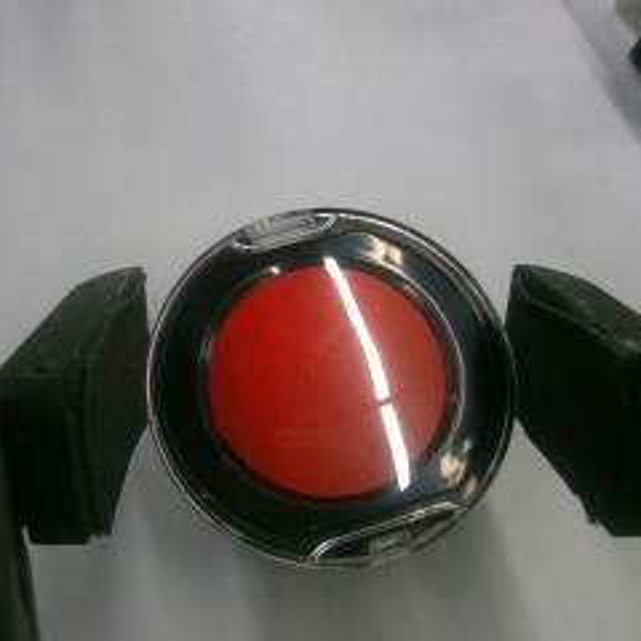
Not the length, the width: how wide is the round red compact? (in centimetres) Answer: 5.4
